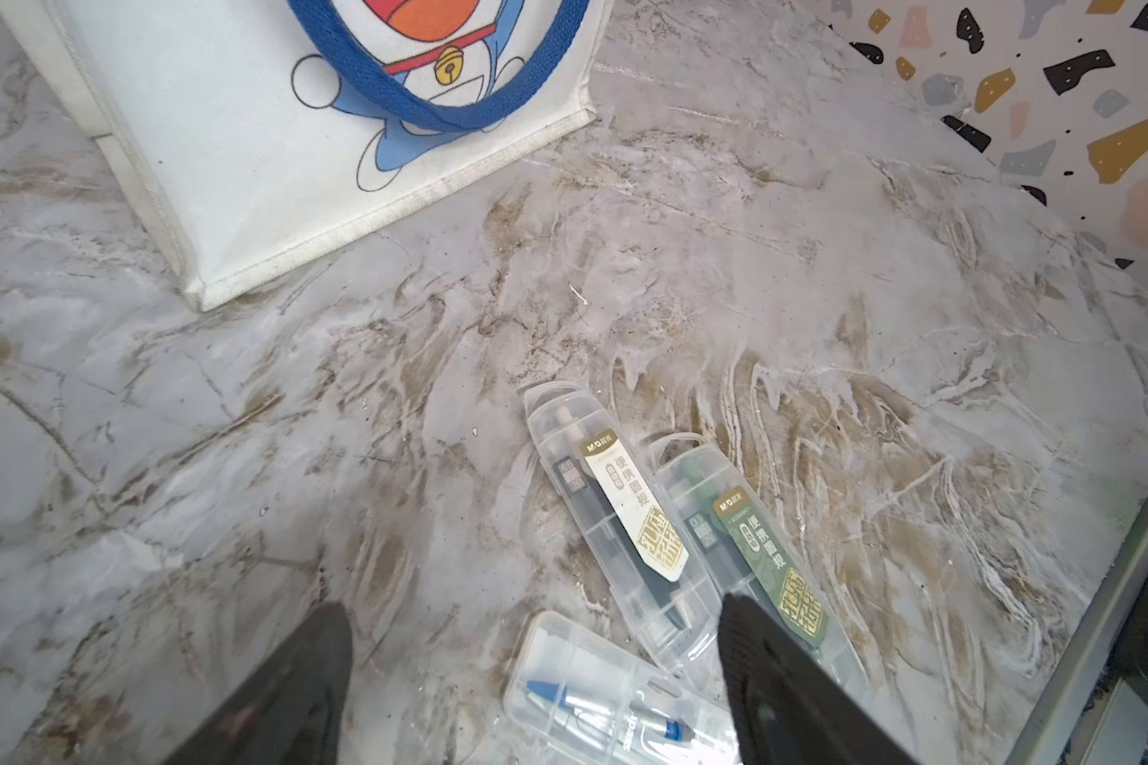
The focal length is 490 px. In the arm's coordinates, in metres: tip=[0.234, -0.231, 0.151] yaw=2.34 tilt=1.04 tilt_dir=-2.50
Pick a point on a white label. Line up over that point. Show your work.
White label: at (613, 467)
Where the gripper would land: (474, 650)
Error right in the image ~ 0.063 m
Error up in the image ~ 0.074 m
Image right, in the arm's axes = (cos(yaw), sin(yaw)) = (cos(2.34), sin(2.34)) = (-0.696, 0.718)
Image up, in the arm's axes = (-sin(yaw), cos(yaw)) = (-0.718, -0.696)
Move = error right * image right + error up * image up = 0.063 * (-0.696, 0.718) + 0.074 * (-0.718, -0.696) = (-0.097, -0.006) m
Target = tip + move = (0.234, -0.231) + (-0.097, -0.006) = (0.137, -0.237) m
Length of the move = sqrt((-0.097)**2 + (-0.006)**2) = 0.097 m
Already lined up (within 0.02 m)? 0.097 >= 0.02, so no
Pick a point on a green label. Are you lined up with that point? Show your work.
Green label: at (787, 588)
Where the gripper would land: (474, 650)
Error right in the image ~ 0.147 m
Error up in the image ~ 0.024 m
Image right, in the arm's axes = (cos(yaw), sin(yaw)) = (cos(2.34), sin(2.34)) = (-0.696, 0.718)
Image up, in the arm's axes = (-sin(yaw), cos(yaw)) = (-0.718, -0.696)
Move = error right * image right + error up * image up = 0.147 * (-0.696, 0.718) + 0.024 * (-0.718, -0.696) = (-0.120, 0.089) m
Target = tip + move = (0.234, -0.231) + (-0.120, 0.089) = (0.114, -0.142) m
Length of the move = sqrt((-0.120)**2 + 0.089**2) = 0.149 m
Lined up (within 0.02 m)? 0.149 >= 0.02, so no
